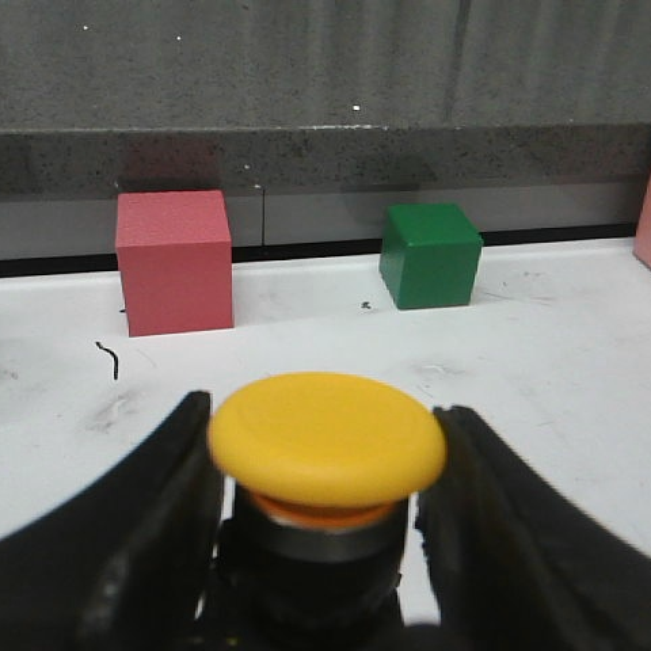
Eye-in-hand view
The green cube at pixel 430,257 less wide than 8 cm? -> Yes.
